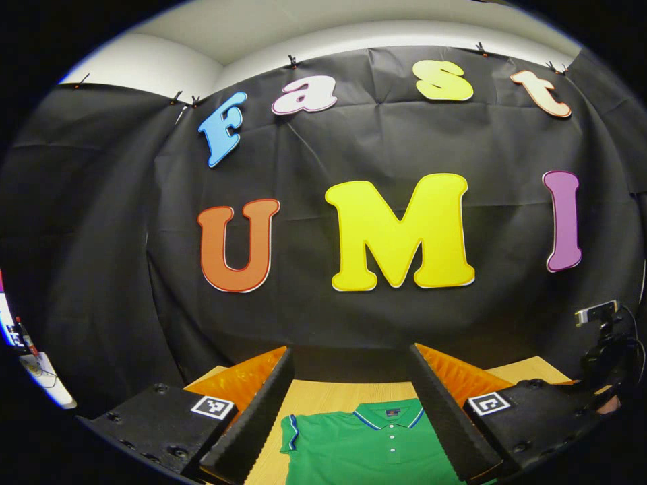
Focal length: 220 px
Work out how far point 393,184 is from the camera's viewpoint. The depth is 45 cm.
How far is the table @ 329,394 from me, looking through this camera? It's roughly 46 cm from the lens.
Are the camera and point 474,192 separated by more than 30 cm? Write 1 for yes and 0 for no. 1
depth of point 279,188 Looks like 52 cm.
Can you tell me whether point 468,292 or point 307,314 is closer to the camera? That's point 468,292.
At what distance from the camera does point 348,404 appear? Estimated at 41 cm.
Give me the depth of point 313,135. Around 50 cm.
